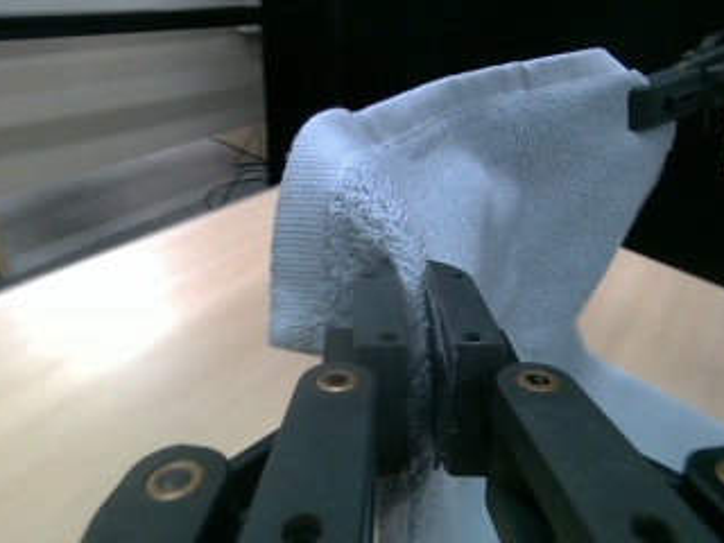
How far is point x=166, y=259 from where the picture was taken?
47.4cm
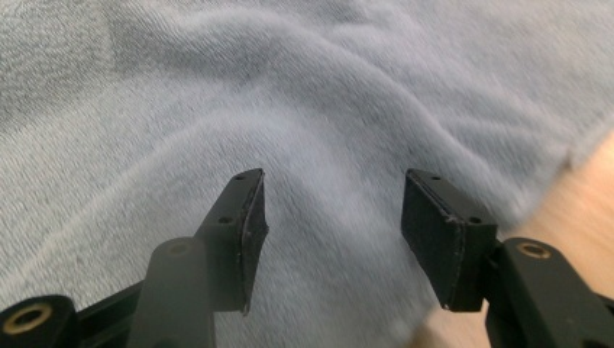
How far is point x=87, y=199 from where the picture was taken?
11.4cm
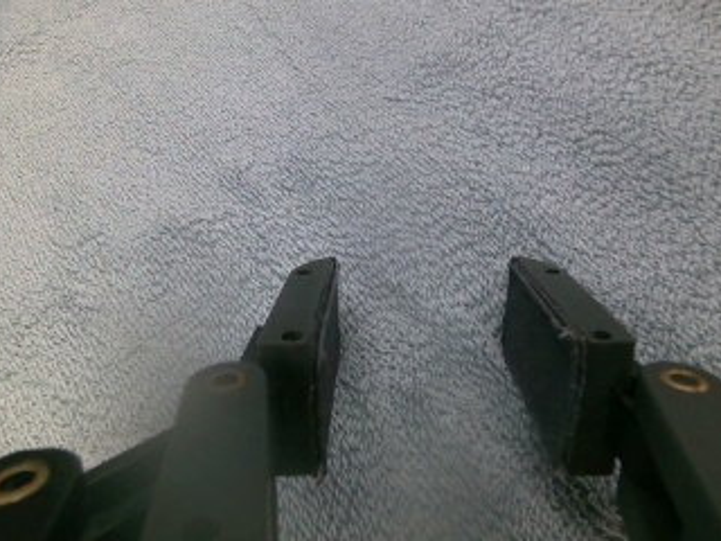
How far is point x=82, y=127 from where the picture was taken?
17.8cm
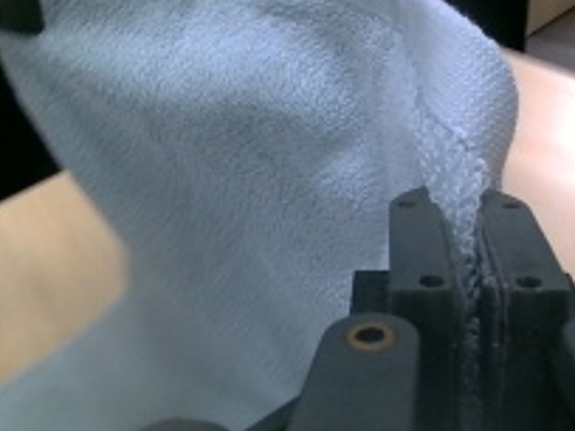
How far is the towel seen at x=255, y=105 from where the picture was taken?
20.3cm
